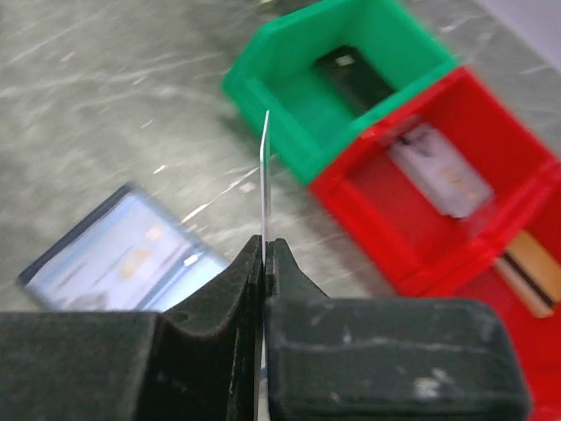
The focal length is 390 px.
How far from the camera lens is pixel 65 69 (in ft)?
1.138

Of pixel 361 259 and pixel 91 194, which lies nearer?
pixel 91 194

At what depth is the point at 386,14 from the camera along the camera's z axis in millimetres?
369

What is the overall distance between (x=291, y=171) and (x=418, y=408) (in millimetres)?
332

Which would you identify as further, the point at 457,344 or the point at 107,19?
the point at 107,19

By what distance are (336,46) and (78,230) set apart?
12.04 inches

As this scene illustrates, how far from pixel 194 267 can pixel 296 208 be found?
3.99 inches

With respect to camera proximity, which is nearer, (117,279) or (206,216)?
(117,279)

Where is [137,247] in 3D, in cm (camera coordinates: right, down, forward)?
(-10.9, 2.8, 29.9)

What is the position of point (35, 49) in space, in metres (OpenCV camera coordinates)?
(-0.223, -0.147, 0.348)

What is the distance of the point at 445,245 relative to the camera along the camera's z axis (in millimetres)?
327

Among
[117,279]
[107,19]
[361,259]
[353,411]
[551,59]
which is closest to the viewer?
[353,411]

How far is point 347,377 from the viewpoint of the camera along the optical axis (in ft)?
0.099

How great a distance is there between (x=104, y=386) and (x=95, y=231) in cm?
29.4

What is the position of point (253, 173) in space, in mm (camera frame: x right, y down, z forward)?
(-24, -33, 348)

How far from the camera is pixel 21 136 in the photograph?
314mm

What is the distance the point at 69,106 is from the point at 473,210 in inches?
14.93

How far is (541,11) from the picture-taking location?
1.636ft

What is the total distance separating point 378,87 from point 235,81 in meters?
0.158

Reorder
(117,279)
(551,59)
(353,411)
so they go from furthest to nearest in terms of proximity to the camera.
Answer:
(551,59) → (117,279) → (353,411)

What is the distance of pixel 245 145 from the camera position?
357 mm

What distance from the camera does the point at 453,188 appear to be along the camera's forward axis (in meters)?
0.375

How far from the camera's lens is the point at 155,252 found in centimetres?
30.1
